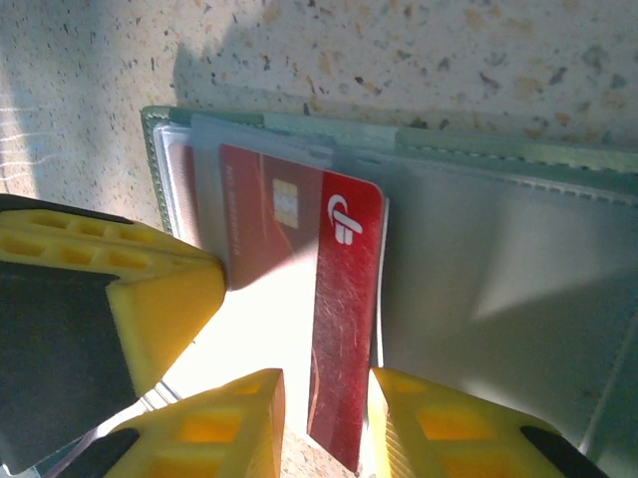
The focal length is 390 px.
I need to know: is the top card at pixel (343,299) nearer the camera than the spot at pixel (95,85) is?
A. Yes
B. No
A. Yes

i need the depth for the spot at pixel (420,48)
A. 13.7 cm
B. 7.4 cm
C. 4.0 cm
B. 7.4 cm

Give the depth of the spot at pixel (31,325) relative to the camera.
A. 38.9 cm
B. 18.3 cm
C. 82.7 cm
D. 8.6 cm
D. 8.6 cm

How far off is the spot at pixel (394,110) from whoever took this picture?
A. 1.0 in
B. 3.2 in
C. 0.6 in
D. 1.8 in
B. 3.2 in

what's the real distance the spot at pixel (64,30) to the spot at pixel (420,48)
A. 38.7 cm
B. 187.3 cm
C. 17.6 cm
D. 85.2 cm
C. 17.6 cm

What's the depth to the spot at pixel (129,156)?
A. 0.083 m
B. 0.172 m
B. 0.172 m

